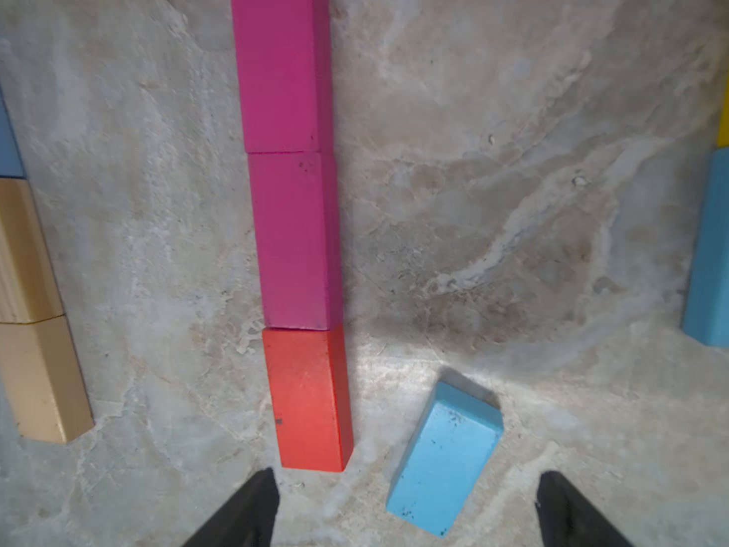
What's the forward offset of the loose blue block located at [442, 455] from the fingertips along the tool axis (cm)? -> Approx. 3.3 cm.
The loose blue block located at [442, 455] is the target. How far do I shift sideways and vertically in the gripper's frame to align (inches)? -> 0.4 in to the right, 1.0 in down.
